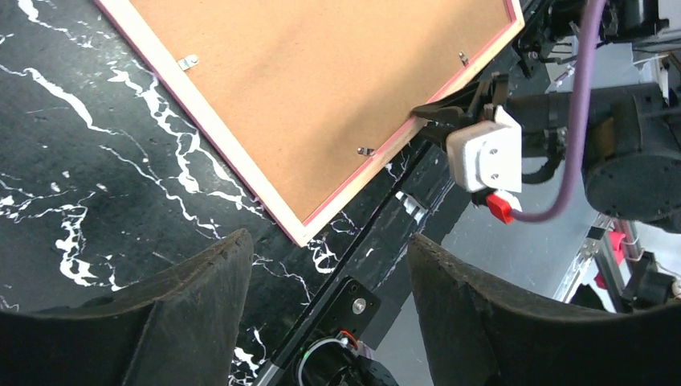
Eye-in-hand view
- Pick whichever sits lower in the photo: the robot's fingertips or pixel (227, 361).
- Pixel (227, 361)
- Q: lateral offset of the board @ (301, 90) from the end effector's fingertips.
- Left by 2.9 centimeters
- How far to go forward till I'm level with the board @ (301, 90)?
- Roughly 20.7 centimeters
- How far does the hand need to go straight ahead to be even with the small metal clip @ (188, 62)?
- Roughly 17.5 centimeters
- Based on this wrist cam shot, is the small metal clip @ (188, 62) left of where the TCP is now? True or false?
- True
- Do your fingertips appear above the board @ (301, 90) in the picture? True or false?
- False
